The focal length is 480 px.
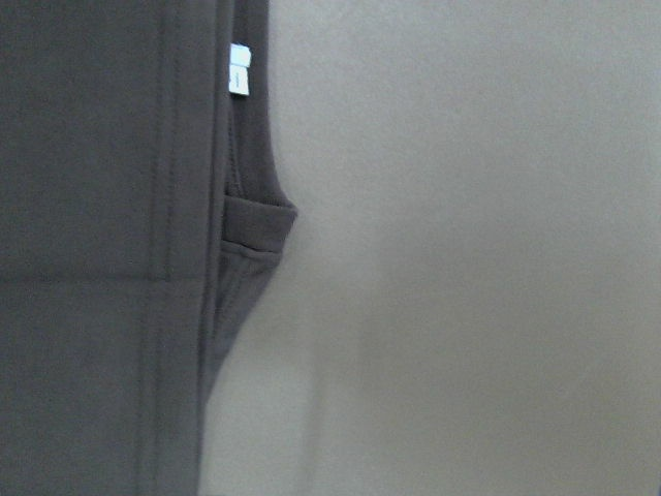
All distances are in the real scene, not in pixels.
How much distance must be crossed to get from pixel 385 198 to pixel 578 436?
0.506 ft

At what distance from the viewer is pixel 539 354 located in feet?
0.753

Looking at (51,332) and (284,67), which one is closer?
(51,332)

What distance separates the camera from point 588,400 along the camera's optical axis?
23.7cm

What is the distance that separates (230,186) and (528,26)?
159mm

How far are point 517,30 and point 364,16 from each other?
76 mm

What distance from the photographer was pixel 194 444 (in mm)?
188

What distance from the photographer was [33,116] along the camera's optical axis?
172 millimetres

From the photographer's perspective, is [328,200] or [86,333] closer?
[86,333]

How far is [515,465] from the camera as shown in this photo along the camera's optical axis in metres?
0.227

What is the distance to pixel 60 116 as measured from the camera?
6.84 inches

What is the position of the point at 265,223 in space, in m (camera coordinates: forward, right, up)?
(0.192, -0.026, 0.009)

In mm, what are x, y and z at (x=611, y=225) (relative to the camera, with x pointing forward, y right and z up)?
(239, 140, 10)

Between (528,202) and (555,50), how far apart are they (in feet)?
0.245

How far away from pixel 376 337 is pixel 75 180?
135 millimetres

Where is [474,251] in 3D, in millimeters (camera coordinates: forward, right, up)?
(220, 66, -2)

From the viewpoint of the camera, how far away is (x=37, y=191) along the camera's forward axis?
0.172 metres

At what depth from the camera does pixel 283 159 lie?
0.197 m

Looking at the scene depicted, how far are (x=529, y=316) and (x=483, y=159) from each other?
0.078m

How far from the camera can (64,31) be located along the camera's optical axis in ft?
0.569
